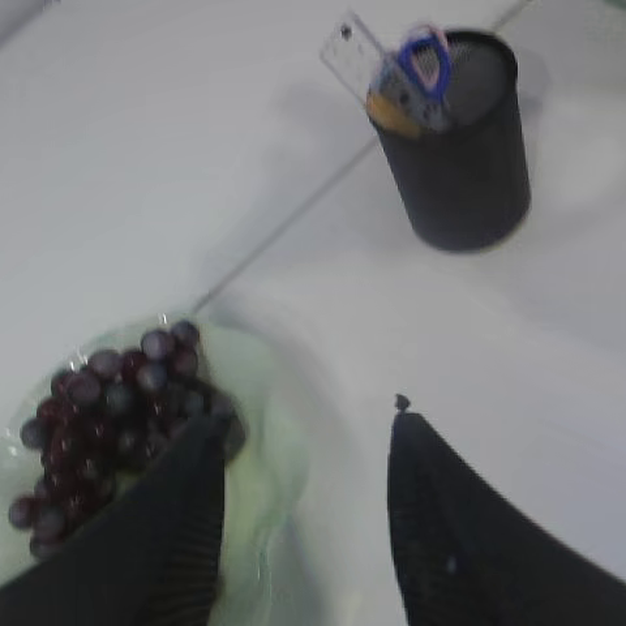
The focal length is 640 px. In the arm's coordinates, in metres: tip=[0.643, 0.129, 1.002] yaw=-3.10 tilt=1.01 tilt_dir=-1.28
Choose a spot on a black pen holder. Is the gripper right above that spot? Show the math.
Black pen holder: at (462, 179)
Where the gripper would land: (484, 624)
Error right in the picture ≈ 0.031 m, ignoring height (the point only appears left of the landing spot because of the viewpoint)
Error up in the picture ≈ 0.213 m
Picture right, in the arm's axes = (cos(yaw), sin(yaw)) = (cos(-3.10), sin(-3.10)) = (-0.999, -0.042)
Picture up, in the arm's axes = (-sin(yaw), cos(yaw)) = (0.042, -0.999)
Move = error right · picture right + error up · picture up = 0.031 · (-0.999, -0.042) + 0.213 · (0.042, -0.999) = (-0.022, -0.214) m
New position = tip + move = (0.643, 0.129) + (-0.022, -0.214) = (0.621, -0.085) m
Length of the move = √((-0.022)² + (-0.214)²) = 0.215 m
Lined up (within 0.02 m)? 0.215 ≥ 0.02, so no
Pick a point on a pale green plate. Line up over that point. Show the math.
Pale green plate: at (264, 481)
Where the gripper would land: (484, 624)
Error right in the picture ≈ -0.115 m
Error up in the picture ≈ 0.078 m
Picture right, in the arm's axes = (cos(yaw), sin(yaw)) = (cos(-3.10), sin(-3.10)) = (-0.999, -0.042)
Picture up, in the arm's axes = (-sin(yaw), cos(yaw)) = (0.042, -0.999)
Move = error right · picture right + error up · picture up = -0.115 · (-0.999, -0.042) + 0.078 · (0.042, -0.999) = (0.118, -0.073) m
New position = tip + move = (0.643, 0.129) + (0.118, -0.073) = (0.761, 0.056) m
Length of the move = √(0.118² + (-0.073)²) = 0.139 m
Lined up before moving (within 0.02 m)? 0.139 ≥ 0.02, so no
